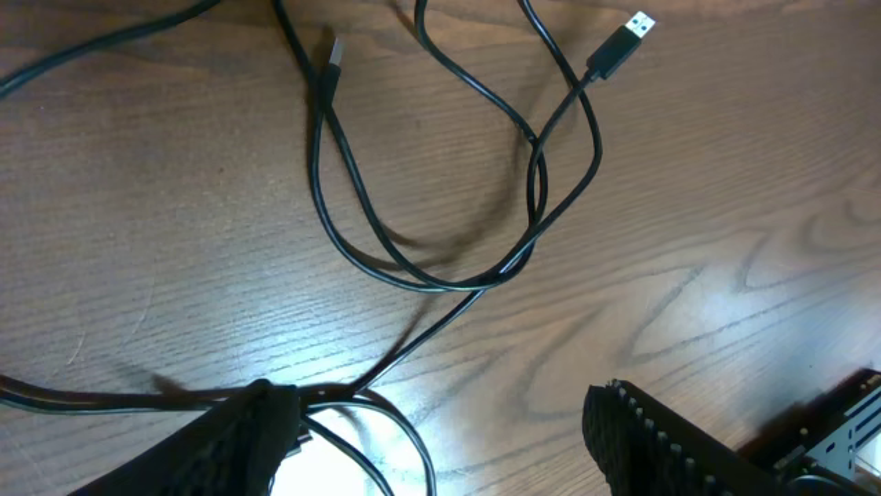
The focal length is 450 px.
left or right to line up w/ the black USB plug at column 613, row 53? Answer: Right
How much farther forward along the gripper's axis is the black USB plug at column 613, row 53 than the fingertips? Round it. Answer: 19 cm
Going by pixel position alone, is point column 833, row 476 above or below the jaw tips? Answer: Below
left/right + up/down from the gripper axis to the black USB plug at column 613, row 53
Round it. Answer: Right 9 cm, up 6 cm
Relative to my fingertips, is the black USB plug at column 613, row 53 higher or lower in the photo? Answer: Higher
